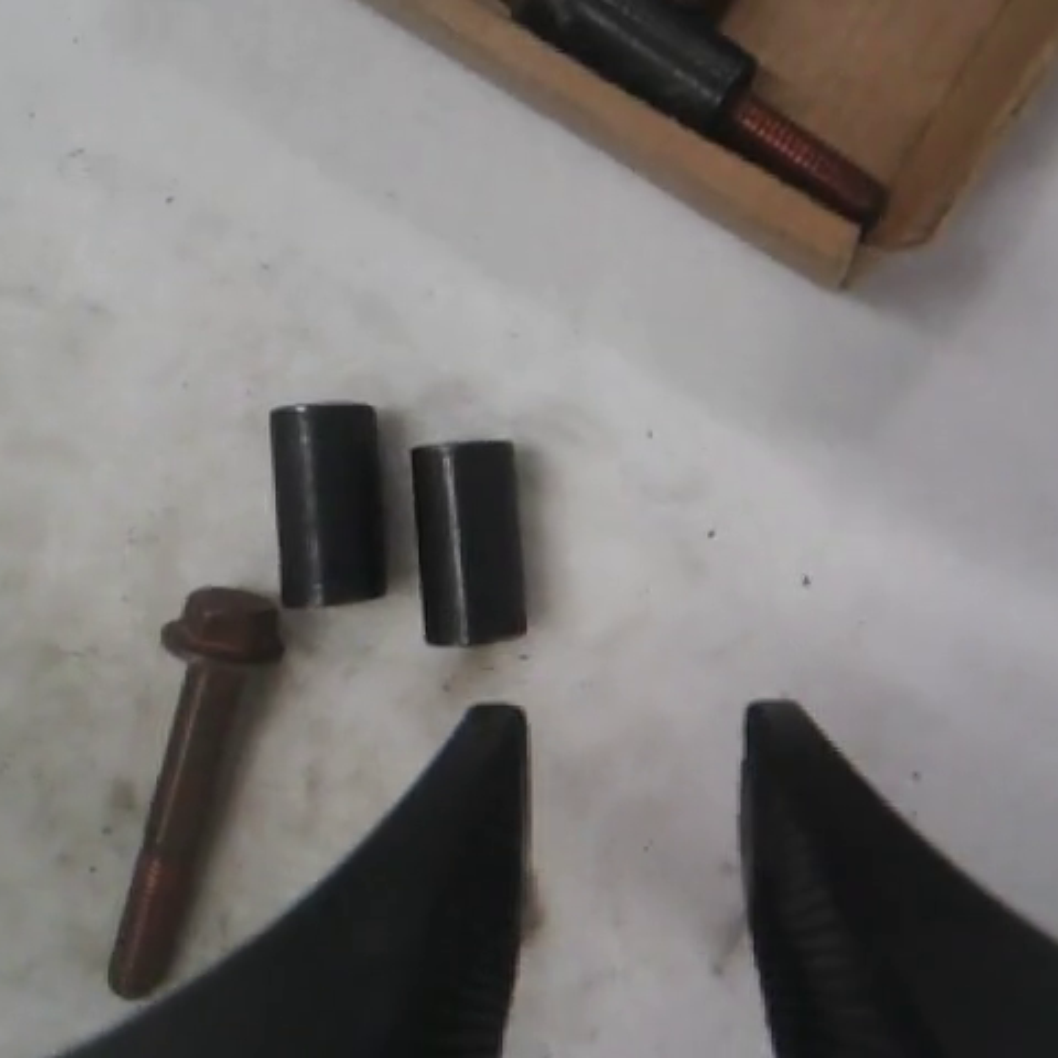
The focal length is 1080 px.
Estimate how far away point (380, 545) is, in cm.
19.1
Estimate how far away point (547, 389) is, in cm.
19.5
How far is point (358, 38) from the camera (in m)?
0.197
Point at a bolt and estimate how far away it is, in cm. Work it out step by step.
Location: (225, 633)
Endpoints: (117, 934), (240, 592)
Size in pixels = √((240 − 117)² + (934 − 592)²) = 363 px
Physical size ≈ 6.8 cm
Distance from the camera = focal length × physical size / size in pixels = 1080 × 6.8 / 363 = 20.2 cm
